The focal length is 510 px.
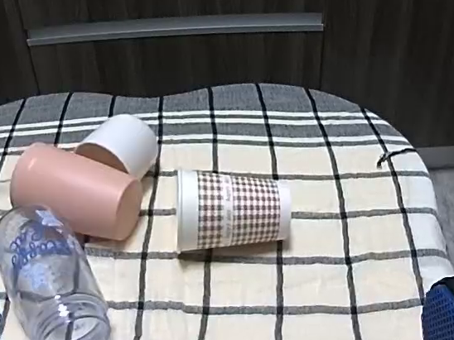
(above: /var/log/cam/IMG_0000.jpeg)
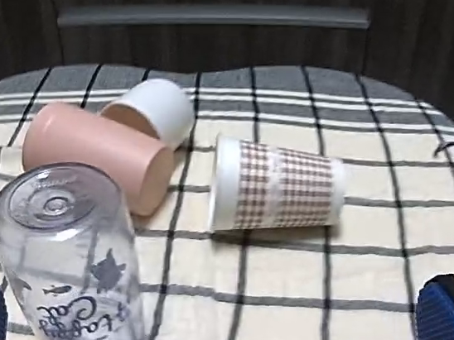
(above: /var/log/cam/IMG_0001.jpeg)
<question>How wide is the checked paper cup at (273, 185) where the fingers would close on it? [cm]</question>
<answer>roughly 5.9 cm</answer>
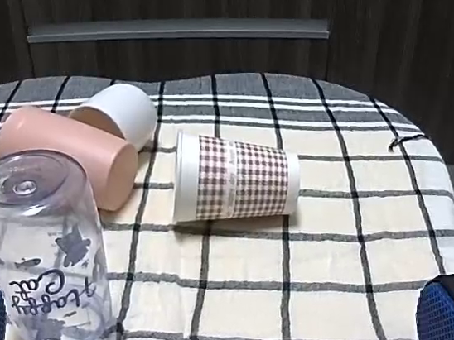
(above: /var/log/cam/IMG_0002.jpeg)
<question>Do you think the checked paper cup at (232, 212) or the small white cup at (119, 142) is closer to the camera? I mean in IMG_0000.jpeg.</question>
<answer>The checked paper cup is nearer.</answer>
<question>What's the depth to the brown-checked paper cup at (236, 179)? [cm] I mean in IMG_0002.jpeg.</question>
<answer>Close to 37.4 cm.</answer>
